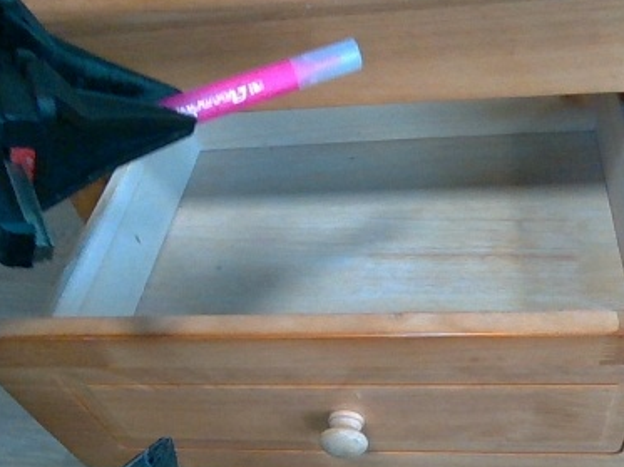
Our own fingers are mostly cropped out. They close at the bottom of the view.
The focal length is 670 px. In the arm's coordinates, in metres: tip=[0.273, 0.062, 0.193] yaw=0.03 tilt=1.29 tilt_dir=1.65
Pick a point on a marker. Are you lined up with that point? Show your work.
Marker: pixel (268, 79)
Spot straight below the gripper: below the image
Gap right in the image ~ -0.069 m
Gap up in the image ~ 0.217 m
Image right, in the arm's axes = (cos(yaw), sin(yaw)) = (cos(0.03), sin(0.03)) = (1.000, 0.030)
Image up, in the arm's axes = (-sin(yaw), cos(yaw)) = (-0.030, 1.000)
Move = gap right * image right + gap up * image up = -0.069 * (1.000, 0.030) + 0.217 * (-0.030, 1.000) = (-0.076, 0.215) m
New position = tip + move = (0.273, 0.062) + (-0.076, 0.215) = (0.197, 0.277) m
Distance to move = sqrt((-0.076)**2 + 0.215**2) = 0.228 m
Lined up (within 0.02 m)? 0.228 >= 0.02, so no
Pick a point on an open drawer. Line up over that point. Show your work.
Open drawer: pixel (352, 365)
Spot straight below the gripper: below the image
Gap right in the image ~ -0.047 m
Gap up in the image ~ 0.143 m
Image right, in the arm's axes = (cos(yaw), sin(yaw)) = (cos(0.03), sin(0.03)) = (1.000, 0.030)
Image up, in the arm's axes = (-sin(yaw), cos(yaw)) = (-0.030, 1.000)
Move = gap right * image right + gap up * image up = -0.047 * (1.000, 0.030) + 0.143 * (-0.030, 1.000) = (-0.051, 0.142) m
New position = tip + move = (0.273, 0.062) + (-0.051, 0.142) = (0.222, 0.204) m
Distance to move = sqrt((-0.051)**2 + 0.142**2) = 0.151 m
Lined up before the move (within 0.02 m)? 0.151 >= 0.02, so no
